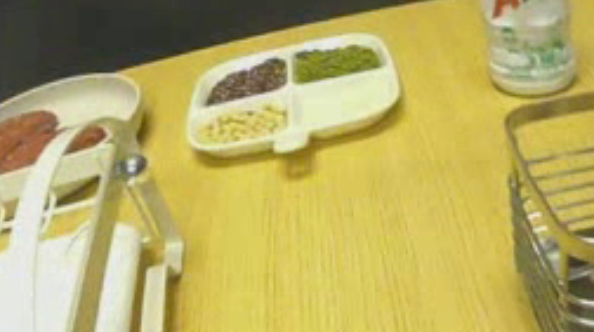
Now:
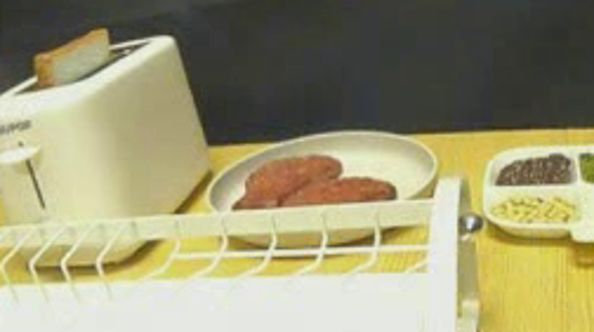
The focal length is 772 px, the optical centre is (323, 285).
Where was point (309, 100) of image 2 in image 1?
[26, 53]
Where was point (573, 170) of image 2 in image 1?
[287, 73]
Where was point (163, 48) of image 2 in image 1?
out of view
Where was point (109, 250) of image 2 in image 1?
out of view
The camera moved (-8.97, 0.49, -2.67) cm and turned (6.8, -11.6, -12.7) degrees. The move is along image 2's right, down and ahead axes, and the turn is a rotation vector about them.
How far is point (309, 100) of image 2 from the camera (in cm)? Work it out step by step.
In image 1: (26, 53)
Lens distortion: too large to triangulate
Estimated depth: about 91.0 cm
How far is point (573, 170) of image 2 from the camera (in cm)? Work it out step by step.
In image 1: (287, 73)
Lens distortion: too large to triangulate
Estimated depth: about 62.4 cm
